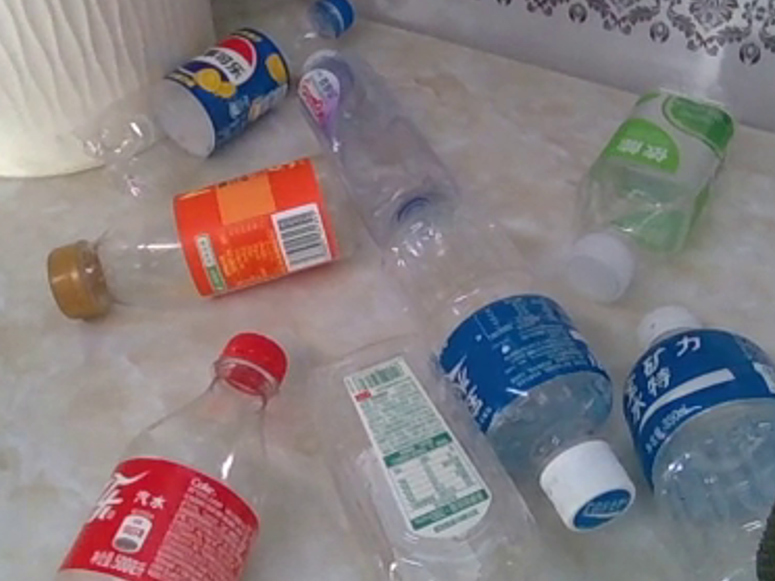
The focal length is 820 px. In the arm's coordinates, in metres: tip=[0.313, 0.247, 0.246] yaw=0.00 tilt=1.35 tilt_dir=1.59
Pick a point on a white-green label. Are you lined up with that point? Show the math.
White-green label: pixel (440, 494)
Going straight down, the gripper lands: below the image
Error right in the image ~ 0.012 m
Error up in the image ~ 0.116 m
Image right, in the arm's axes = (cos(yaw), sin(yaw)) = (cos(0.00), sin(0.00)) = (1.000, 0.000)
Image up, in the arm's axes = (-sin(yaw), cos(yaw)) = (0.000, 1.000)
Move = error right * image right + error up * image up = 0.012 * (1.000, 0.000) + 0.116 * (0.000, 1.000) = (0.012, 0.116) m
New position = tip + move = (0.313, 0.247) + (0.012, 0.116) = (0.325, 0.363) m
Distance to move = sqrt(0.012**2 + 0.116**2) = 0.117 m
Lined up (within 0.02 m)? 0.117 >= 0.02, so no
